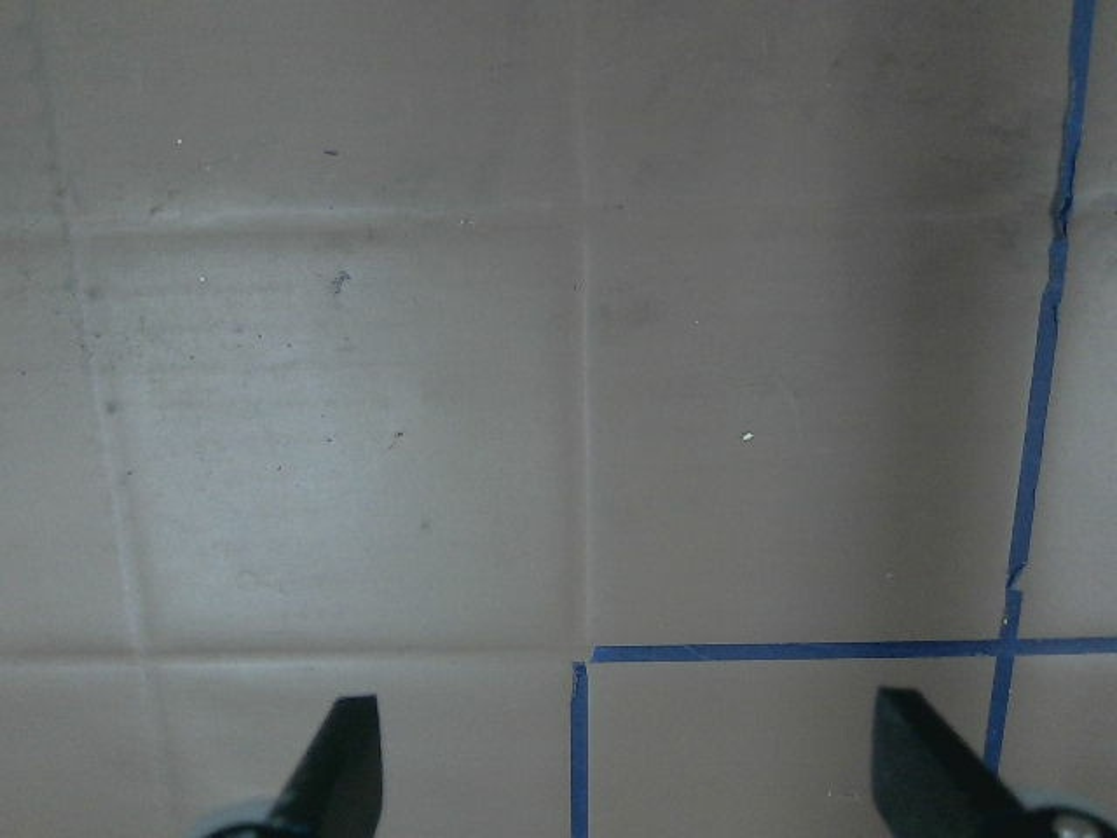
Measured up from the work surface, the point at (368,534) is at 0.0 centimeters.
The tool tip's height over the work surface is 26.0 centimeters.
